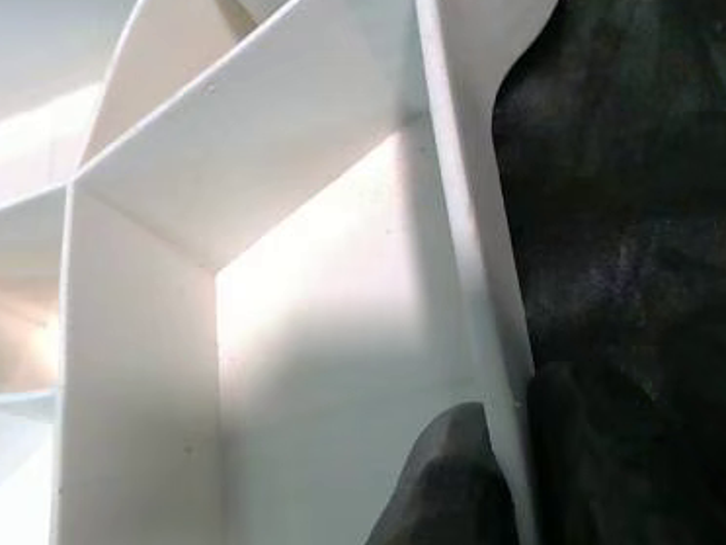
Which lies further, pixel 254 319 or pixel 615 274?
pixel 254 319

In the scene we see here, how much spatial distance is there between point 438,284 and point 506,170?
0.068ft

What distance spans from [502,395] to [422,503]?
0.01 meters

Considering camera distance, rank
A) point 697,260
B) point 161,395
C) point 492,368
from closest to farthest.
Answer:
point 492,368 → point 697,260 → point 161,395

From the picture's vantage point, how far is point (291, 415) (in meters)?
0.13

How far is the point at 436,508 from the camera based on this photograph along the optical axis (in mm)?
69

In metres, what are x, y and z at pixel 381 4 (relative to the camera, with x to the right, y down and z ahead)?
(0.003, -0.039, 0.119)

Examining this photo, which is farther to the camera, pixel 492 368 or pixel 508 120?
pixel 508 120

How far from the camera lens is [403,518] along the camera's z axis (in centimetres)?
7.0

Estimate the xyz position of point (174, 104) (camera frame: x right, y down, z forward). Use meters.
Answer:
(-0.029, -0.026, 0.129)

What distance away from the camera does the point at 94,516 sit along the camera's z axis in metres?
0.11

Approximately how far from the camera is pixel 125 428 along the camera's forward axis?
0.406 ft

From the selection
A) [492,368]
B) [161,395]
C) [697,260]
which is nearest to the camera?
[492,368]

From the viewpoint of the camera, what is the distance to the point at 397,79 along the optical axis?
0.432ft

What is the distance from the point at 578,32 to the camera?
0.416ft

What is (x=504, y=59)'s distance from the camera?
11.9 centimetres

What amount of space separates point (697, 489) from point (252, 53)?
0.294ft

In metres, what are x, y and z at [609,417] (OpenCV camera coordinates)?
(0.023, 0.014, 0.072)

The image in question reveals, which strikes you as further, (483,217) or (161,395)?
(161,395)

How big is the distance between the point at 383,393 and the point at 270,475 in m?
0.02

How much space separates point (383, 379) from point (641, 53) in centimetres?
6.5

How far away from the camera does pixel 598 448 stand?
0.226ft
